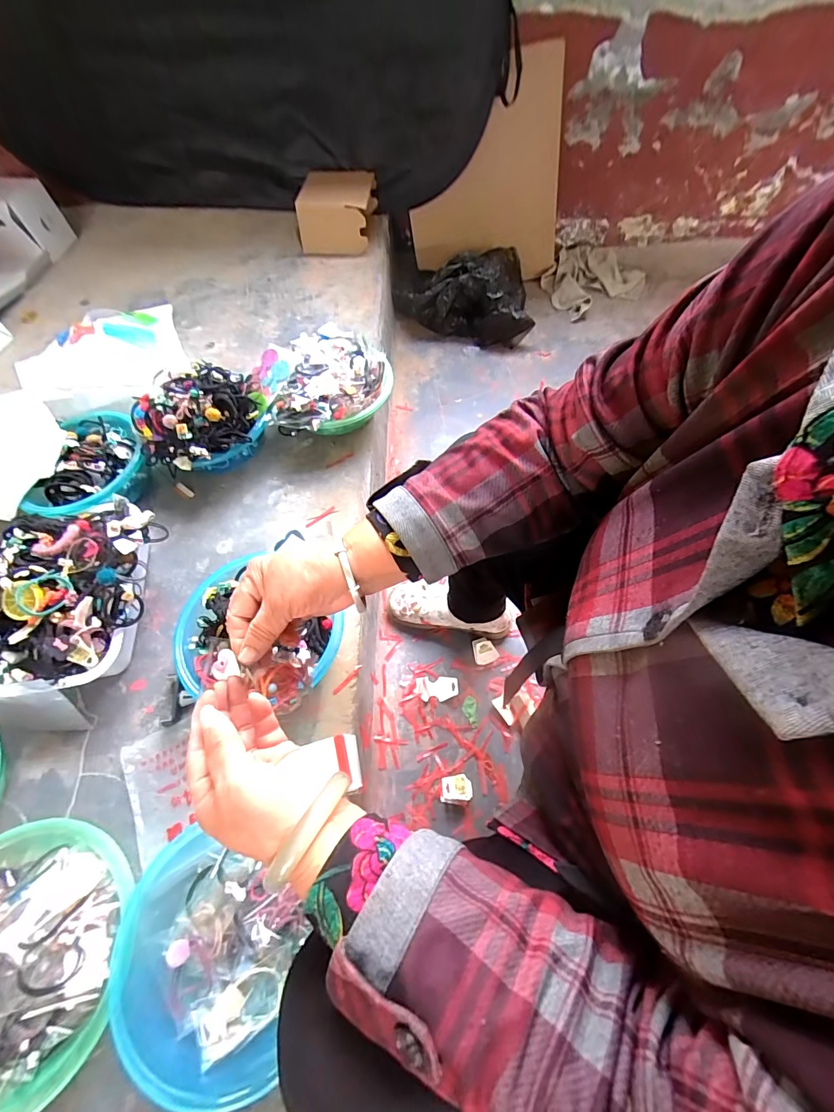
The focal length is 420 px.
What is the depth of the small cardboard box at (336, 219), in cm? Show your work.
Opposite edges: (335, 171), (335, 256)
Actual span ~ 23.0 cm
Span in pixels = 256 - 171 = 85 px
Distance from the camera = focal length * actual span / span in pixels = 420 * 23.0 / 85 = 113.6 cm
